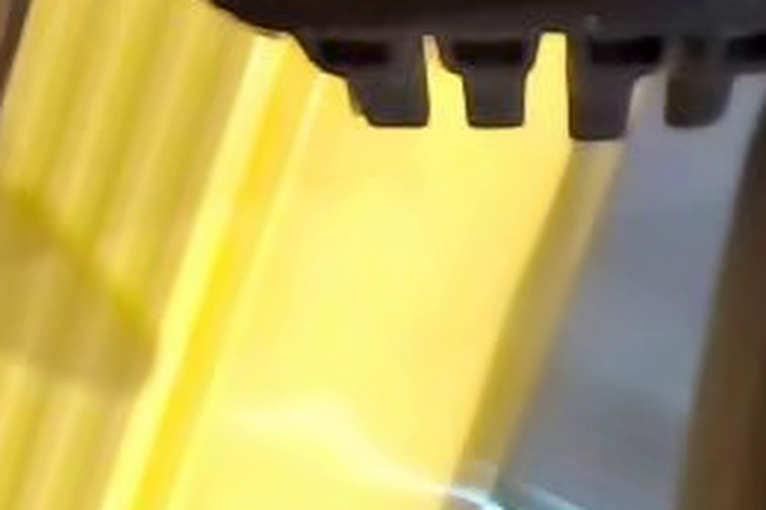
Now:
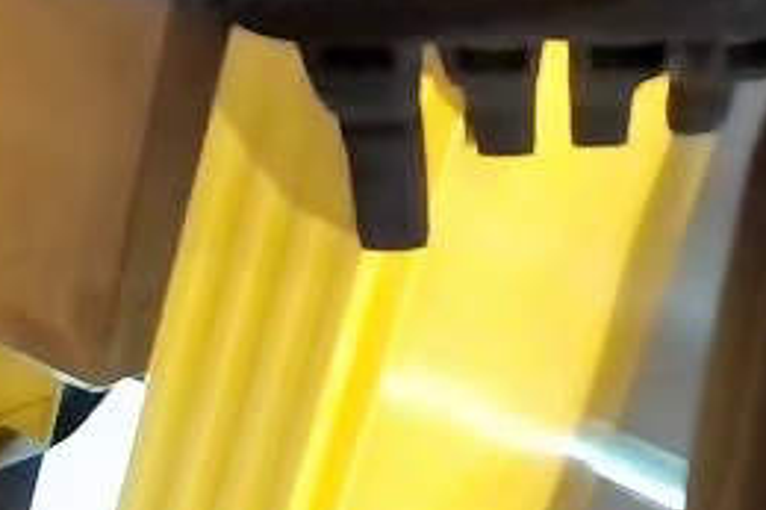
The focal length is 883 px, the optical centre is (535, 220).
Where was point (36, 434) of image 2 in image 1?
out of view
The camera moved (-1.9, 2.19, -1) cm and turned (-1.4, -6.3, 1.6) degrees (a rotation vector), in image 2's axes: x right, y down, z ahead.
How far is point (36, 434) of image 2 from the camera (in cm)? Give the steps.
In image 1: out of view, so can't triangulate
Estimated depth: about 86.7 cm
